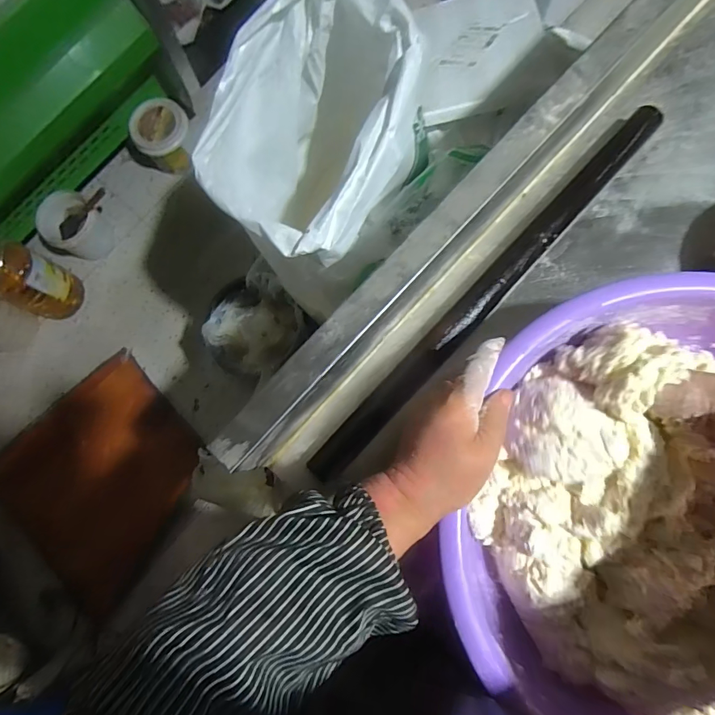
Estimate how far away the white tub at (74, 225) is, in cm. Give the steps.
Endpoints: (35, 229), (112, 229)
Real size ≈ 23.6 cm
Apparent size = 112 - 35 = 77 px
Focal length ≈ 430 px
Depth = focal length × real size / apparent size = 430 × 23.6 / 77 = 131.8 cm
